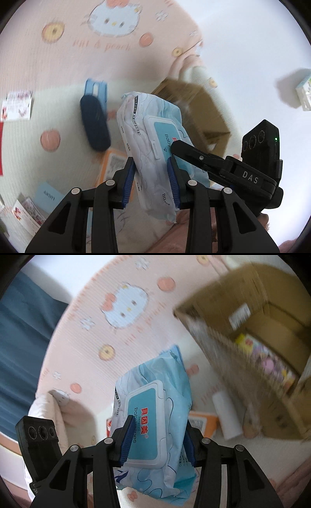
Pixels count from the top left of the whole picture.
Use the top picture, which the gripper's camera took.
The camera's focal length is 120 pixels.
**I'm wondering how far the orange card @ (111, 161) is from the dark blue case @ (95, 122). Answer in millimeters. Roughly is fine. Digits only.**
102

**I want the one farther from the camera, the orange card @ (111, 161) or the point at (144, 67).**
point at (144, 67)

**Estimate the distance between the camera and the dark blue case @ (95, 122). Answer in millimeters. Roughly is fine. Digits only.**
262

**In terms of distance from the camera, does the point at (104, 172) exceed the point at (99, 127)?**
no

**Give an estimate of the distance between the point at (147, 207) and the point at (226, 76). Answer in millimeters. Roughly is fine. Digits only.**
644

**I'd like the distance from the camera to the point at (226, 76). Answer in millimeters. Roughly is fine. Digits only.**
487

